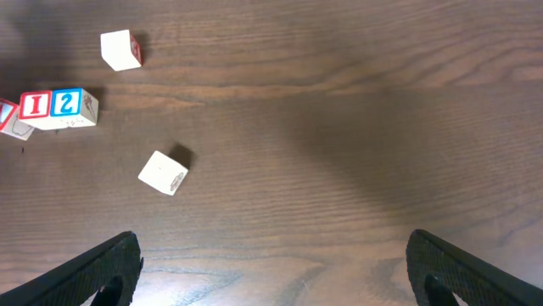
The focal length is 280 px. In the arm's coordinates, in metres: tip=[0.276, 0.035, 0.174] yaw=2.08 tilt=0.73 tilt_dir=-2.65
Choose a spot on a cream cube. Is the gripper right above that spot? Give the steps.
Cream cube: pixel (13, 127)
Where the gripper would land: (266, 242)
Error right in the image ≈ -0.264 m
Error up in the image ≈ 0.111 m
Image right, in the arm's axes = (cos(yaw), sin(yaw)) = (cos(2.08), sin(2.08)) = (-0.487, 0.873)
Image up, in the arm's axes = (-sin(yaw), cos(yaw)) = (-0.873, -0.487)
Move = error right * image right + error up * image up = -0.264 * (-0.487, 0.873) + 0.111 * (-0.873, -0.487) = (0.032, -0.285) m
New position = tip + move = (0.276, 0.035) + (0.032, -0.285) = (0.308, -0.250) m
Distance to move = sqrt(0.032^2 + (-0.285)^2) = 0.287 m
Lined up (within 0.02 m)? 0.287 >= 0.02, so no
